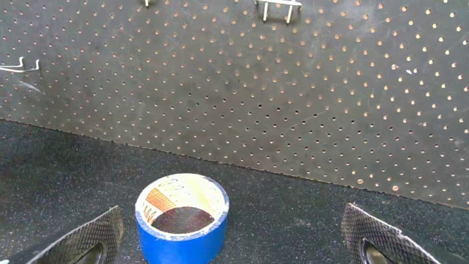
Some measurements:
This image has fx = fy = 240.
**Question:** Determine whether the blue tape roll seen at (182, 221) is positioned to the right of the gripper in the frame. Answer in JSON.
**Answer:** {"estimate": false}

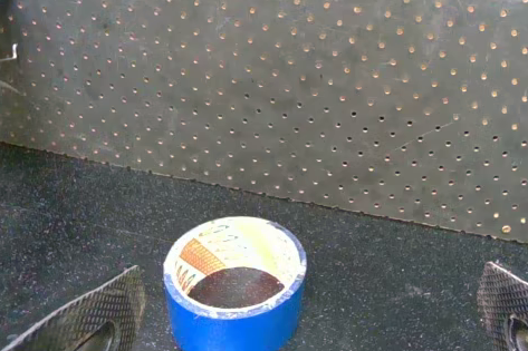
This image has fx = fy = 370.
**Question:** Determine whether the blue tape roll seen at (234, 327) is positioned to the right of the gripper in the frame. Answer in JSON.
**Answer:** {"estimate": false}

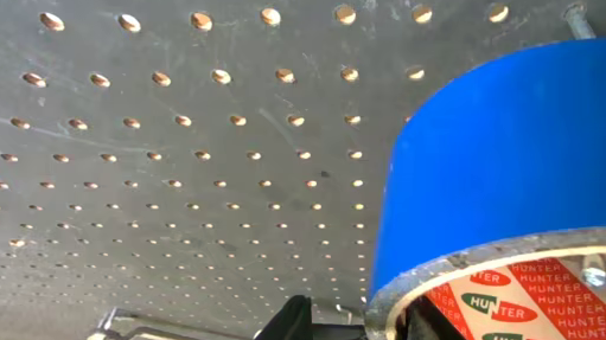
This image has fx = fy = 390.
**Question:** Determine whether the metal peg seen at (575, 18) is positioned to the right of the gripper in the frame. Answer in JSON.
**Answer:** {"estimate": true}

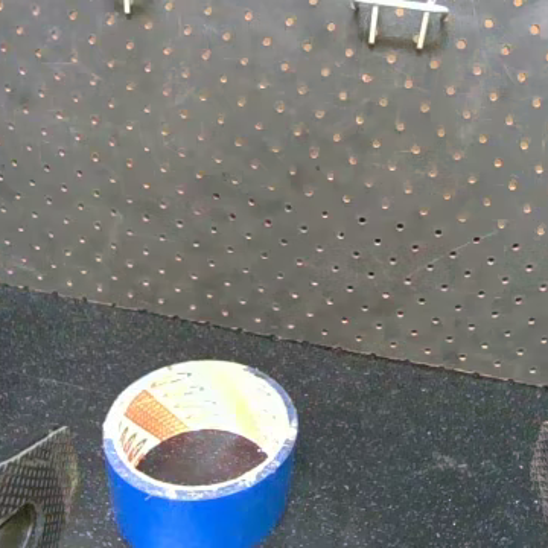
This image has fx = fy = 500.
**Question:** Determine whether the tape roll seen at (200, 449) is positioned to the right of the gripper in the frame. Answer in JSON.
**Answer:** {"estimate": false}

